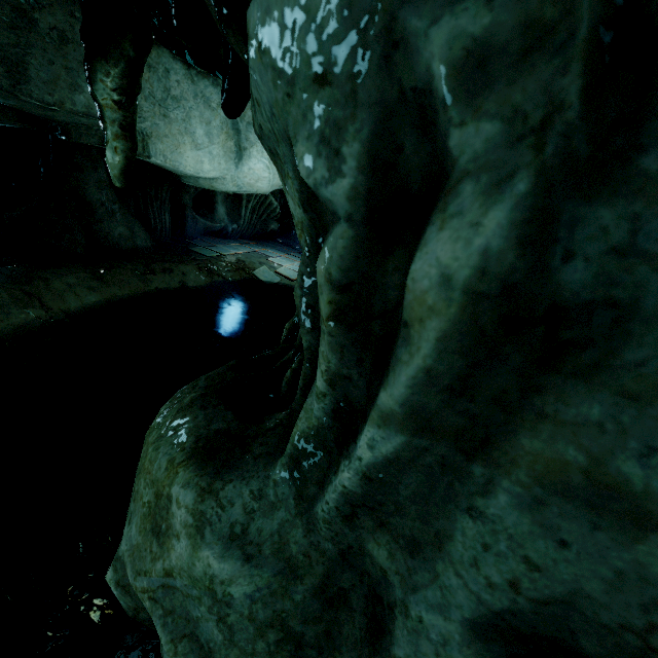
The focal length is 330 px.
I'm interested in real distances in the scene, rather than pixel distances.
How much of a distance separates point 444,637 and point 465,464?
440mm

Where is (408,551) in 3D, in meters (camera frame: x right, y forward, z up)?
(0.21, 0.85, -0.58)

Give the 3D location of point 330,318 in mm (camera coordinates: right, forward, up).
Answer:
(4, 846, 28)

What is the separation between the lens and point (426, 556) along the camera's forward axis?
798mm

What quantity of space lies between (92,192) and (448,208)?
9.57 metres

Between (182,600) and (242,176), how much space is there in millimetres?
6988

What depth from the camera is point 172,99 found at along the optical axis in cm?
519

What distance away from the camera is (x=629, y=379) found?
494mm

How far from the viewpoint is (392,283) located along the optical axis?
0.76 metres

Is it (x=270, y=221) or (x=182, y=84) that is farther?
(x=270, y=221)

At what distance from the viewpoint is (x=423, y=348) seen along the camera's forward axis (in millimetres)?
592

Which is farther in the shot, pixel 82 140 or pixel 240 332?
pixel 240 332

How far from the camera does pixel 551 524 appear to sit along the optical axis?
591 millimetres

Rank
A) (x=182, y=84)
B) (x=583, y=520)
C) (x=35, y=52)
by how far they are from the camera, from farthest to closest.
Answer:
(x=182, y=84) → (x=35, y=52) → (x=583, y=520)

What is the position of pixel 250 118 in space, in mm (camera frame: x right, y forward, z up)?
(-1383, 5785, 3697)

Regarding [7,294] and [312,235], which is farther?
[7,294]

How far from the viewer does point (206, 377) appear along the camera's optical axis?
1.97 metres

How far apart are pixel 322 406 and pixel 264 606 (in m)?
0.67

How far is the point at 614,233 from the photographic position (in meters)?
0.49

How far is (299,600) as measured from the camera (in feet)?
3.46

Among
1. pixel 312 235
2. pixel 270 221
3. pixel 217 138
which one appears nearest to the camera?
pixel 312 235

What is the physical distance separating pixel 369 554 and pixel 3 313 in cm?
662

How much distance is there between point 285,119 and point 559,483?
0.94 meters
